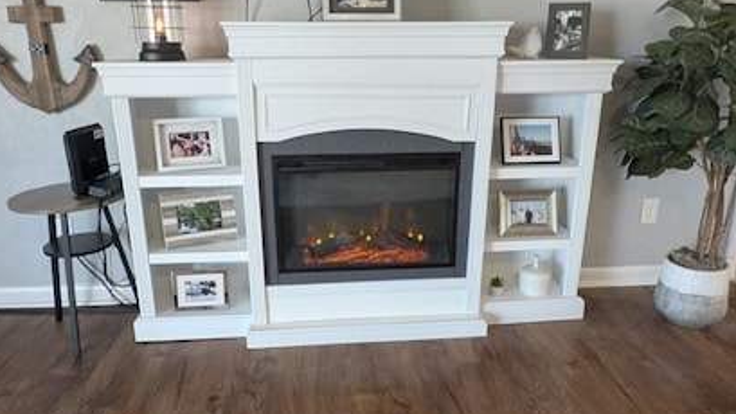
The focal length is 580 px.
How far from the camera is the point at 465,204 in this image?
2.29 meters

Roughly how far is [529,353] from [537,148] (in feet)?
2.70

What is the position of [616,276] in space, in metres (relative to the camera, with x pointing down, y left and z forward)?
(0.34, -1.21, 2.85)

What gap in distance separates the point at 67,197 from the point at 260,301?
82 cm

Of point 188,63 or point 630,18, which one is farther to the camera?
point 630,18

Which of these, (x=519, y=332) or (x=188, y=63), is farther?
(x=519, y=332)

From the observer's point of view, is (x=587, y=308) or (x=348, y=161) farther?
(x=587, y=308)

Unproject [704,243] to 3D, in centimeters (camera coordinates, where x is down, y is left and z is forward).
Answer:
(16, -142, 248)

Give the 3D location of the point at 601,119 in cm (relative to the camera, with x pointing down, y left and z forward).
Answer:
(-39, -104, 260)

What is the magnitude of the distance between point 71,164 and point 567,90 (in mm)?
1872

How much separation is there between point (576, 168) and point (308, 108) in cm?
110

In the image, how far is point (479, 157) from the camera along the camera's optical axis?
221cm

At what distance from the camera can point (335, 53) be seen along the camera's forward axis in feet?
6.67

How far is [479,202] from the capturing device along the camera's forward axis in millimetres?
2262

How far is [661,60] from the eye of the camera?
2.20 metres

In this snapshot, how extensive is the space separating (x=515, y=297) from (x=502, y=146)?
0.65 metres

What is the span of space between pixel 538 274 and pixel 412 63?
106cm

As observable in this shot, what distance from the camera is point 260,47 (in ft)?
6.56

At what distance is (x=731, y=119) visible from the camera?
7.05 ft

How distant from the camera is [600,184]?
271cm

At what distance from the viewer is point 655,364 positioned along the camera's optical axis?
2178mm
